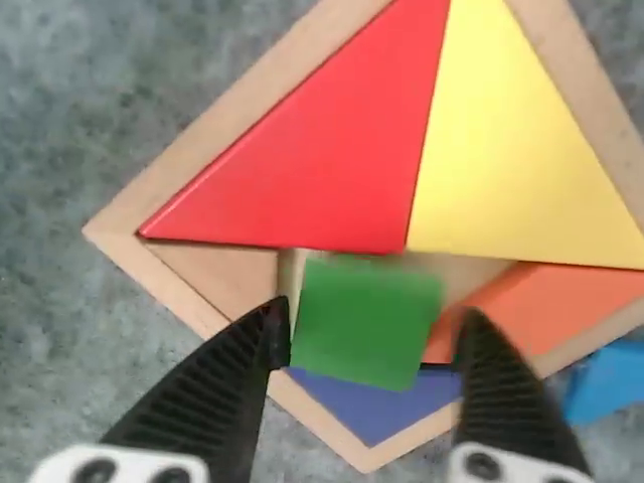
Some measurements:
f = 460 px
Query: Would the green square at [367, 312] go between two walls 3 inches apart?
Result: Yes
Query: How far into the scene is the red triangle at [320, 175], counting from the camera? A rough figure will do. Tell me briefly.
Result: Somewhere near 4 inches.
